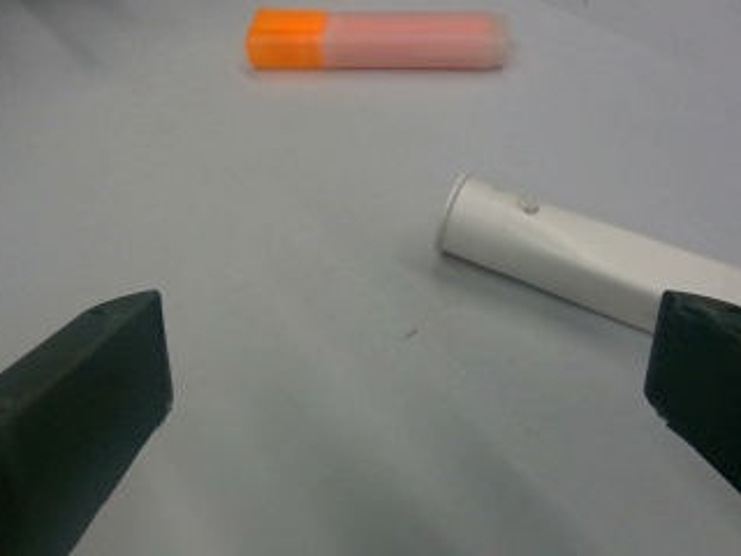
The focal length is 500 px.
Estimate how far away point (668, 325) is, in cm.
8.5
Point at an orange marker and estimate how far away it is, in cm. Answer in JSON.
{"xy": [378, 38], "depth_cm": 21.6}
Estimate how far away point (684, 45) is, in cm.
21.7
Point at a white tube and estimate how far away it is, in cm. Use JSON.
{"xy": [593, 258], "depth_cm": 13.8}
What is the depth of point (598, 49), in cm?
22.1
